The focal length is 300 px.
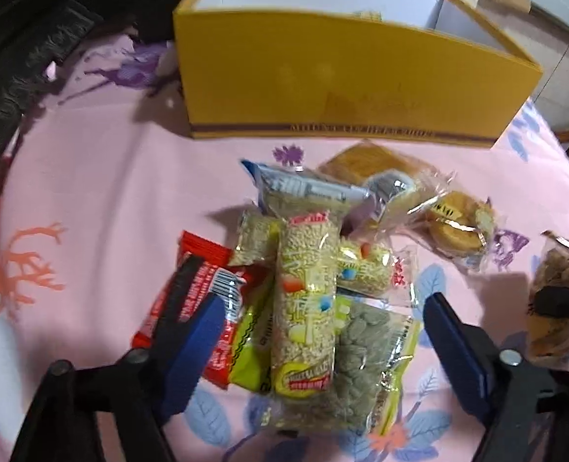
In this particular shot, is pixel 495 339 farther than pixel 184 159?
No

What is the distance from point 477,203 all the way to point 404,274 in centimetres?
9.3

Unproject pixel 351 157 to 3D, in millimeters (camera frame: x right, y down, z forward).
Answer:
(46, -52, 204)

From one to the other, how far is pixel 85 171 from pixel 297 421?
26.6 centimetres

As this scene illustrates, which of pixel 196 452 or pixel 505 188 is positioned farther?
pixel 505 188

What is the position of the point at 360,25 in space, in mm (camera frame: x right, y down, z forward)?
(47, -139, 166)

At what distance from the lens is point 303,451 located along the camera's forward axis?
145 mm

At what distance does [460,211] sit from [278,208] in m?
0.139

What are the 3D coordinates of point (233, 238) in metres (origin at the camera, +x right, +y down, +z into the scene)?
(-0.036, 0.006, 0.213)

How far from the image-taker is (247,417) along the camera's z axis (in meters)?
0.154

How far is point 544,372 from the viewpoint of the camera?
54mm

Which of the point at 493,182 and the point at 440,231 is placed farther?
the point at 493,182

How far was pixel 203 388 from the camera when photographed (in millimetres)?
161

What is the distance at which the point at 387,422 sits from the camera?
0.139 m

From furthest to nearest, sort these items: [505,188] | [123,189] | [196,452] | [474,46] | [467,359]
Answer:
[505,188]
[123,189]
[474,46]
[196,452]
[467,359]

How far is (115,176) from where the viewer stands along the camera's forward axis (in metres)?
0.235

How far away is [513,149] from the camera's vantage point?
0.287 m

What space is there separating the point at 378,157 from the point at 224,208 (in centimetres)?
11.8

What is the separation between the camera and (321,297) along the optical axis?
142 millimetres

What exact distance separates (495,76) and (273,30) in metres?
0.194

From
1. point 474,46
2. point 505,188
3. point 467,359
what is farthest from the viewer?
point 505,188

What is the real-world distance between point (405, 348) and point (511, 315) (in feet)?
0.355

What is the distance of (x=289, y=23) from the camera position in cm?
16.7
